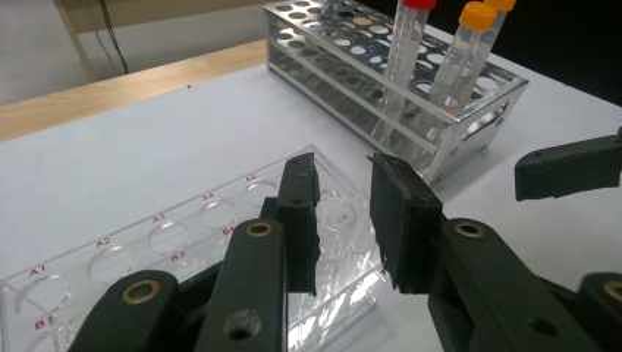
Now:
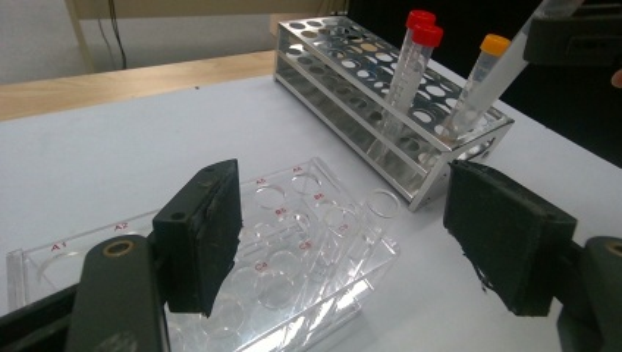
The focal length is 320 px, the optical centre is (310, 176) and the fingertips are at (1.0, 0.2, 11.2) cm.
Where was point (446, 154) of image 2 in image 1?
[454, 126]
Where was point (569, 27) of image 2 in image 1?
out of view
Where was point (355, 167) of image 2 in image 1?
[359, 151]
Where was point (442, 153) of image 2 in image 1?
[449, 125]
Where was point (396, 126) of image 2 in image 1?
[399, 102]
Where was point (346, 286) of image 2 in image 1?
[357, 280]
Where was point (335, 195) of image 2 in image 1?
[333, 185]
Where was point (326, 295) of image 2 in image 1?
[335, 292]
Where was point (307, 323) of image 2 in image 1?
[320, 321]
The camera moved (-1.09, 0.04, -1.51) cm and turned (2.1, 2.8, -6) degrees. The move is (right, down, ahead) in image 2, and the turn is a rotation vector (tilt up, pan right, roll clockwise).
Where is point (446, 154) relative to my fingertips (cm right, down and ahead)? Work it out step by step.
Same point in image 1: (454, 126)
Lens distortion: small
Corrected for the turn = (454, 126) rotated by (-2.1, -2.8, 6) degrees = (439, 153)
Disparity in x = 439 - 446 = -7 px, too small to triangulate
Depth by eye: about 23.8 cm
Right of the camera = (x - centre x) * depth / focal length = (446 - 310) * 23.8 / 320 = 10.1 cm
Down from the camera = (y - centre y) * depth / focal length = (154 - 176) * 23.8 / 320 = -1.6 cm
From the fingertips = (right, down, depth) - fingertips = (10.1, -1.6, 23.8) - (1.0, 0.2, 11.2) = (9.1, -1.8, 12.6) cm
Would closing now pinch that exact spot? no
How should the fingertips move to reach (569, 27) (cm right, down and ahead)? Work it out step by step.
Same point in image 1: out of view, so can't triangulate
Depth by eye: about 16.1 cm
Right of the camera: about 13.2 cm
Down from the camera: about -7.6 cm
From the fingertips = (right, down, depth) - fingertips = (13.2, -7.6, 16.1) - (1.0, 0.2, 11.2) = (12.2, -7.8, 4.9) cm
Would closing now pinch that exact spot? no
